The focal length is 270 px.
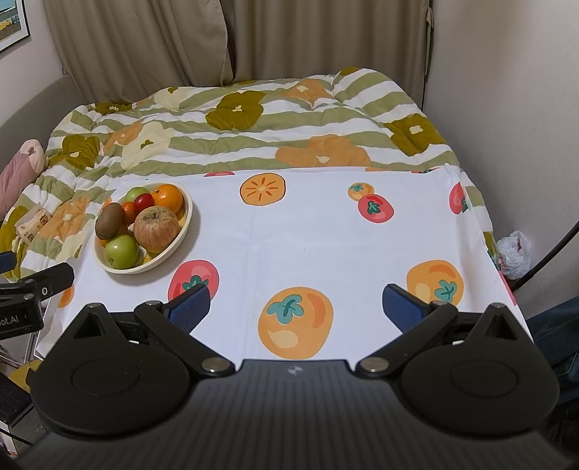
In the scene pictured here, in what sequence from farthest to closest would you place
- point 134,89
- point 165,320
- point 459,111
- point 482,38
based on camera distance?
point 134,89
point 459,111
point 482,38
point 165,320

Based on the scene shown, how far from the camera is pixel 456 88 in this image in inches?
37.46

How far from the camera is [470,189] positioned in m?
0.643

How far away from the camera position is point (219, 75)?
1.176 m

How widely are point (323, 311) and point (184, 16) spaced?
1375 mm

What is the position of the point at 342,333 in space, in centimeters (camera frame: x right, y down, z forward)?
(5.9, 13.4, 30.3)

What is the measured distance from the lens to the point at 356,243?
15.29 inches

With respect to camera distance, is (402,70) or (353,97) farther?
(402,70)

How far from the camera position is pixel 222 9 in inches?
37.00

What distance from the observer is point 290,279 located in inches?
14.08

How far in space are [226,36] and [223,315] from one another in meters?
1.192

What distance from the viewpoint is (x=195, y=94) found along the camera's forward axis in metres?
1.163

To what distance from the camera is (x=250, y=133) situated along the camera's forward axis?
3.079ft

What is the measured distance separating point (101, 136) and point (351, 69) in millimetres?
1251

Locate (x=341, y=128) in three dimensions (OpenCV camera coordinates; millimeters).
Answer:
(165, -322, 879)

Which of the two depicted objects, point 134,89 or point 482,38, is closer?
point 482,38

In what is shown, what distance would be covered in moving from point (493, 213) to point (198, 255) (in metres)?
1.020

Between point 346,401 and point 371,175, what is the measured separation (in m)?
0.475

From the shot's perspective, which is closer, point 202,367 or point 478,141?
point 202,367

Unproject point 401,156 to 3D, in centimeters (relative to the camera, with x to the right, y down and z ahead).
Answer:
(34.4, -21.0, 79.4)

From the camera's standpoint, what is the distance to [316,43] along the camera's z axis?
46.35 inches

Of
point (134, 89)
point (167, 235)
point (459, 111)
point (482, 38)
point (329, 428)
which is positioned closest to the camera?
point (329, 428)

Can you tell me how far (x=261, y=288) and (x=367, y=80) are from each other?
1.049m
